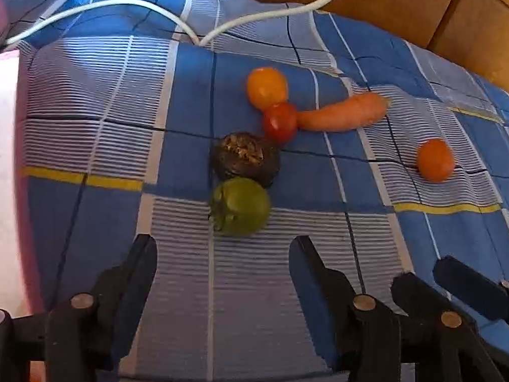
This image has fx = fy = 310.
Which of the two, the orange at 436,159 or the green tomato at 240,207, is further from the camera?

orange

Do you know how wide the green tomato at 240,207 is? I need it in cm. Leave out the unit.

3

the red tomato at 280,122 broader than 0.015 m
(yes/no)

Yes

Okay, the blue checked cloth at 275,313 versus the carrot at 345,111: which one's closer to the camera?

blue checked cloth

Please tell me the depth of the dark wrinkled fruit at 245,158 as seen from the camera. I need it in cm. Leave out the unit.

18

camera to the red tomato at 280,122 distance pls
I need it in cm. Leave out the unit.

22

